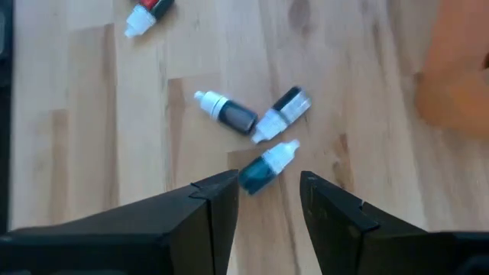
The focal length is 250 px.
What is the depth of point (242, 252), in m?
0.173
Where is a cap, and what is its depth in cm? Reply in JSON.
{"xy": [279, 156], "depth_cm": 17.0}
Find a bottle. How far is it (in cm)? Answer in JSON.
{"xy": [293, 104], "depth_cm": 16.8}
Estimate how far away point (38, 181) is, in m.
0.195
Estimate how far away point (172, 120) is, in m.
0.190
